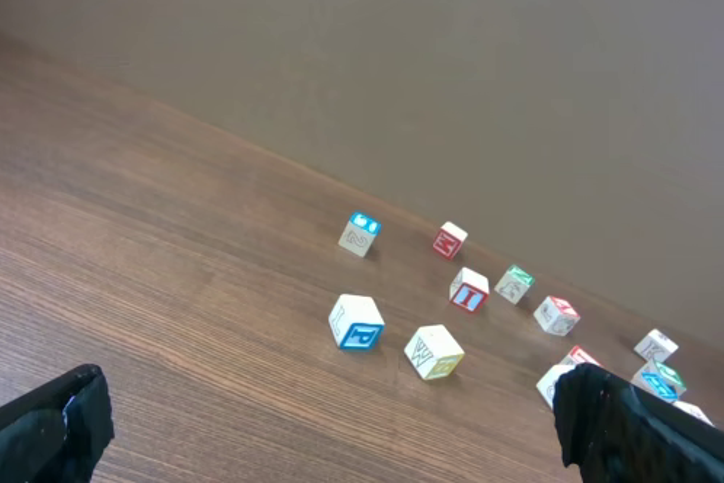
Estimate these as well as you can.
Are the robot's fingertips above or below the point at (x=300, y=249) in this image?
Below.
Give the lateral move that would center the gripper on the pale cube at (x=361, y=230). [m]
0.019 meters to the right.
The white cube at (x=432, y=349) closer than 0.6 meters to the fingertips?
Yes.
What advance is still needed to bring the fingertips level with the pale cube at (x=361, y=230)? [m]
Approximately 0.357 meters.
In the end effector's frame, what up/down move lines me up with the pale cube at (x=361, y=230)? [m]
0.147 meters down.
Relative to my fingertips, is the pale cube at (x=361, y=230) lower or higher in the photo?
Higher.
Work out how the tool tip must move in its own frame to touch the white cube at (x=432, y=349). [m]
0.070 meters to the right; 0.178 meters down; 0.215 meters forward.
